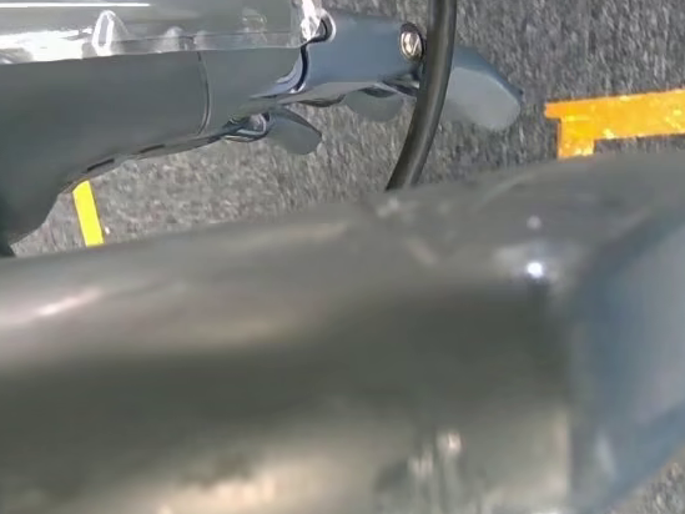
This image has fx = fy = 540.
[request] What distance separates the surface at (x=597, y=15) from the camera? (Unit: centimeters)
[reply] 54.9 centimeters
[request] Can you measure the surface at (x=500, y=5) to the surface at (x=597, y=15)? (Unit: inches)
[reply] 4.0 inches
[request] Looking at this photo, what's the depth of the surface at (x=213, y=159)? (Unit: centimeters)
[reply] 80.5 centimeters
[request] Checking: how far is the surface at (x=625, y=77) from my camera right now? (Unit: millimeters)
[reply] 559 millimeters
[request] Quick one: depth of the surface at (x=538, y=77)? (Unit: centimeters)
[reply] 59.3 centimeters
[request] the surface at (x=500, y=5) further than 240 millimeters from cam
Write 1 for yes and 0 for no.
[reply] 1
